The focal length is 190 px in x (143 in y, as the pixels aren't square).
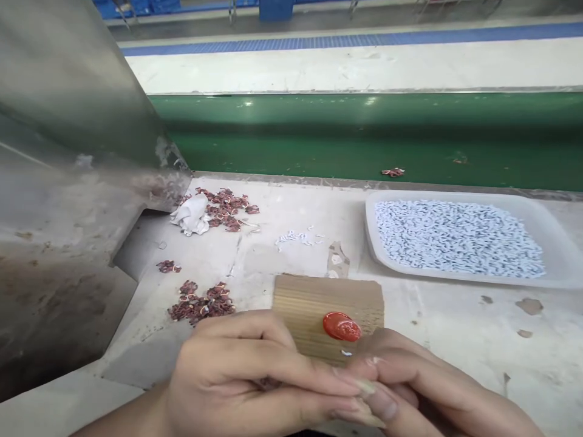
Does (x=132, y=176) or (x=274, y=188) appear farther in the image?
(x=274, y=188)

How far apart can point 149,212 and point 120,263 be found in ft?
0.416

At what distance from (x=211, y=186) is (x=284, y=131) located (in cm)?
27.2

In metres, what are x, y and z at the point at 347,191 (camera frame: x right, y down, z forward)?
(0.094, -0.063, 0.385)

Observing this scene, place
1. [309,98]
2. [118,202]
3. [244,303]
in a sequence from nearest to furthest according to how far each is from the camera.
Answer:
1. [118,202]
2. [244,303]
3. [309,98]

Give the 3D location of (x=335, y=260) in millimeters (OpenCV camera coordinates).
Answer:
(62, 83, 313)

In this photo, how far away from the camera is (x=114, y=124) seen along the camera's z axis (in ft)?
0.525

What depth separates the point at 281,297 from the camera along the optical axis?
0.266 meters

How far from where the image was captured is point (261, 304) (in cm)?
26.0

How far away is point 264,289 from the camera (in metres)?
0.272

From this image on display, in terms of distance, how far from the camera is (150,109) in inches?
8.18

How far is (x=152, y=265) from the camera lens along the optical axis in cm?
26.0

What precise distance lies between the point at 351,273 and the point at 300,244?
0.087 metres

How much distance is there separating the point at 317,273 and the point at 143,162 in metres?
0.314

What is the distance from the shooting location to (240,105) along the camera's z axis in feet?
1.743

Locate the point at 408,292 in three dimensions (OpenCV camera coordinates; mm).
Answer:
(151, 133, 307)

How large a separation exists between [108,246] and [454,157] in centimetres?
63.4

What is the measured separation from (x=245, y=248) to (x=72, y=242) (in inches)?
8.38

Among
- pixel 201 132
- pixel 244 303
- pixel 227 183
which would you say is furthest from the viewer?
pixel 201 132

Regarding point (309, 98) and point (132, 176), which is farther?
point (309, 98)

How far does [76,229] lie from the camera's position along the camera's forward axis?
0.134m

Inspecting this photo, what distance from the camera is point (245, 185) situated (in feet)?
1.197

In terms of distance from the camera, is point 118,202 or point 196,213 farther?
point 196,213
